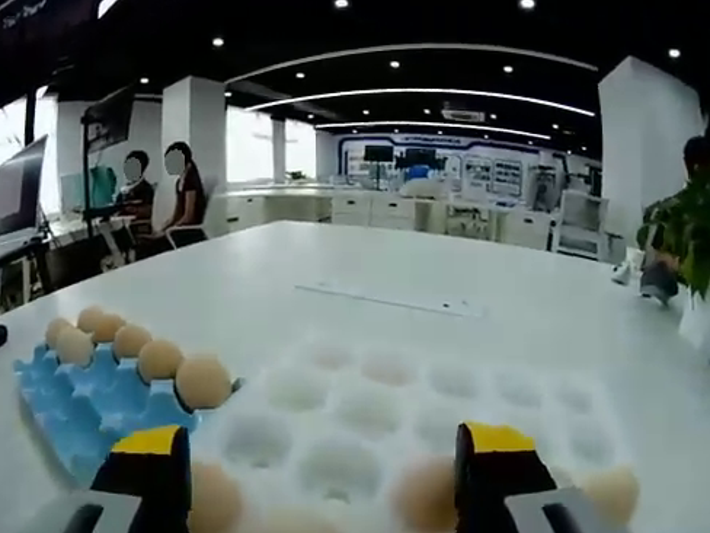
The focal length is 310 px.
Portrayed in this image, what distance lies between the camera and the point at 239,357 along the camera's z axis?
0.29 metres

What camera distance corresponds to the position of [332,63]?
3.96 meters

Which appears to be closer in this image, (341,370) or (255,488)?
(255,488)

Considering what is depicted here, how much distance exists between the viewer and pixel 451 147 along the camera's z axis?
19.656 feet

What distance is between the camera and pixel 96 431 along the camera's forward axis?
0.401 feet

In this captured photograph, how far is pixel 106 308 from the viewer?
368mm

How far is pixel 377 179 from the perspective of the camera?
575.4 centimetres

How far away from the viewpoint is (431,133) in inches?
235.45

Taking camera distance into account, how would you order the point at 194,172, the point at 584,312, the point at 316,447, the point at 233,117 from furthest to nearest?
the point at 233,117 > the point at 194,172 > the point at 584,312 > the point at 316,447

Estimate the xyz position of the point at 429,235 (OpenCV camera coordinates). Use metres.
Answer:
(0.236, -0.099, 0.945)

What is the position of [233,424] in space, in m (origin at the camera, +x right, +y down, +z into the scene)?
(-0.073, 0.097, 0.160)

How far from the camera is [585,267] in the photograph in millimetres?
699

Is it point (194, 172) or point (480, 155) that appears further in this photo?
point (480, 155)

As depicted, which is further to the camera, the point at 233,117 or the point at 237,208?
the point at 233,117

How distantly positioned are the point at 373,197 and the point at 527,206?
5.531 feet

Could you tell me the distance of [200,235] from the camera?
202.6 centimetres

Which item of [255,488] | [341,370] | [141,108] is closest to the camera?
[255,488]

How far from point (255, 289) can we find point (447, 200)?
258.9cm

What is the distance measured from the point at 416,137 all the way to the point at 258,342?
6.57 meters

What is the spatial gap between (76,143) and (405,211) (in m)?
4.55

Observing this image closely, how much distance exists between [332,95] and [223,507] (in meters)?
6.00

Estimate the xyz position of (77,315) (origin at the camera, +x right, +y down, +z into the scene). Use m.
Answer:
(-0.431, 0.070, 0.331)

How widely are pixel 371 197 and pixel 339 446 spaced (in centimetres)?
266.1
